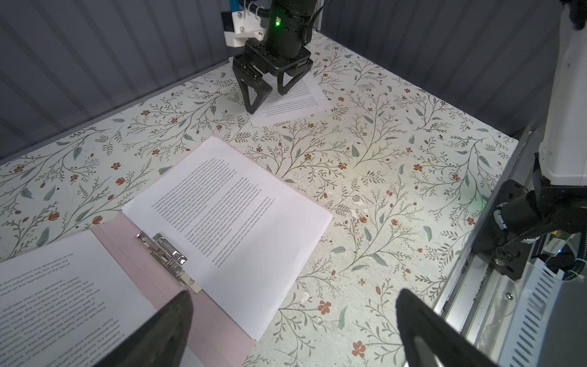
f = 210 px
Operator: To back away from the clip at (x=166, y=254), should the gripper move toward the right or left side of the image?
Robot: right
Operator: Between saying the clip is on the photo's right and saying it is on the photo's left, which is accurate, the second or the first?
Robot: the second
